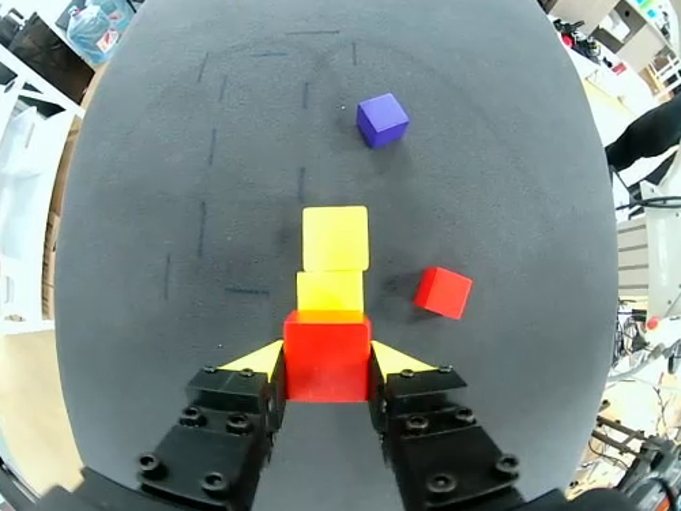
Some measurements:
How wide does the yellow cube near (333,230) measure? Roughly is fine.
Approx. 3 centimetres
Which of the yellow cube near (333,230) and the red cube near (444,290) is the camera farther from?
The red cube
